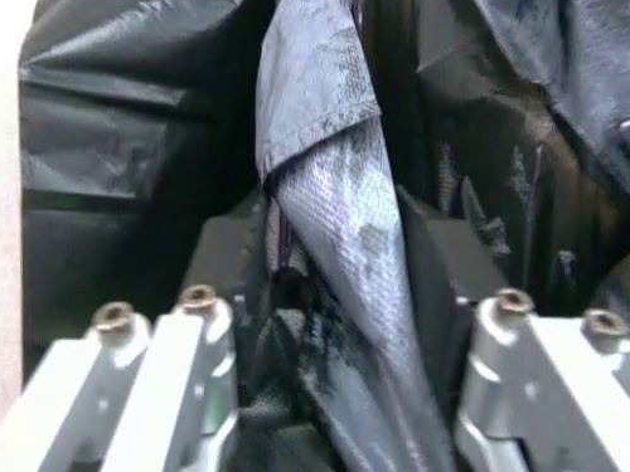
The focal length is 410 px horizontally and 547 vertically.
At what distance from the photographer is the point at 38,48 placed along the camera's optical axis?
145mm

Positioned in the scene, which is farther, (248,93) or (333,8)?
(248,93)

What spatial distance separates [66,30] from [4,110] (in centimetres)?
6.4

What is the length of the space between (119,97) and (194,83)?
0.102 feet

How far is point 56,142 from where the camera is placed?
0.494 feet

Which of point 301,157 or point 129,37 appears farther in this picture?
point 129,37

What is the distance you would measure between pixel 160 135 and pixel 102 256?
0.143ft

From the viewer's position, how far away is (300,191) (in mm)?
102

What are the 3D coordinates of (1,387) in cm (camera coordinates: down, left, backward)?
(5.9, 16.4, -20.7)

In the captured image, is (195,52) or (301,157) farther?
(195,52)

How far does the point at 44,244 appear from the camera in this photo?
0.497 ft

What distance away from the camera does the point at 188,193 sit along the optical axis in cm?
15.5

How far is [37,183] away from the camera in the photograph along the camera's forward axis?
14.8 cm

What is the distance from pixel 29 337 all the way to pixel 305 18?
0.139m

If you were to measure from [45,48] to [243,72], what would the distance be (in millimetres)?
74

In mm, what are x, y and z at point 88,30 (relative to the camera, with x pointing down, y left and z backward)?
(-60, 88, -152)

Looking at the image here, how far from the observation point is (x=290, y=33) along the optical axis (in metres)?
0.116

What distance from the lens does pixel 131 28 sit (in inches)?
6.23

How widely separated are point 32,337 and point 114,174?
2.25 inches

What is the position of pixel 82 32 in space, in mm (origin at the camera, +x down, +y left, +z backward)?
(-59, 90, -151)

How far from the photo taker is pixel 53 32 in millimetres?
148
